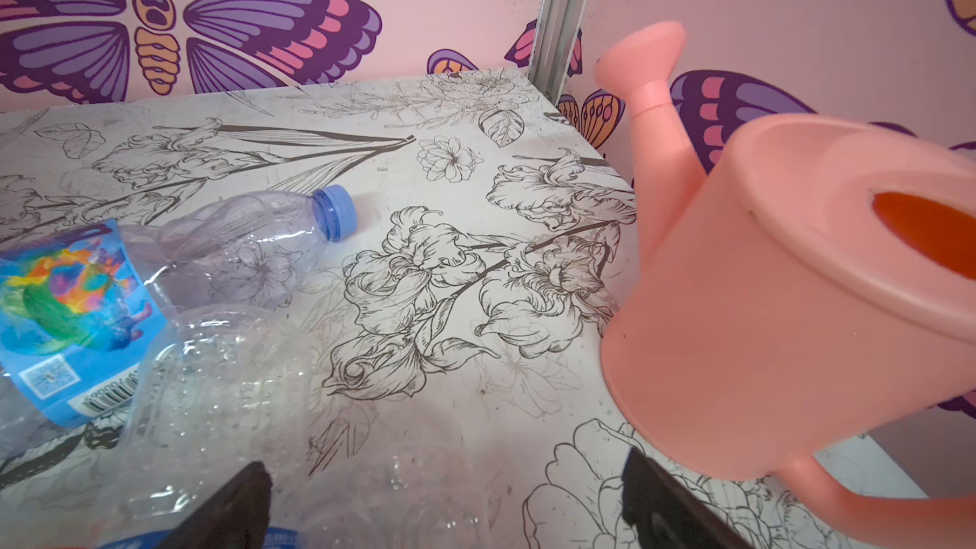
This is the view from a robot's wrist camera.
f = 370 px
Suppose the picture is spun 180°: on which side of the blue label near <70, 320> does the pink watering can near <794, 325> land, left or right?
left

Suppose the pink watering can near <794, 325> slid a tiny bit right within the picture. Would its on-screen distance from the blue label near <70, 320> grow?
yes

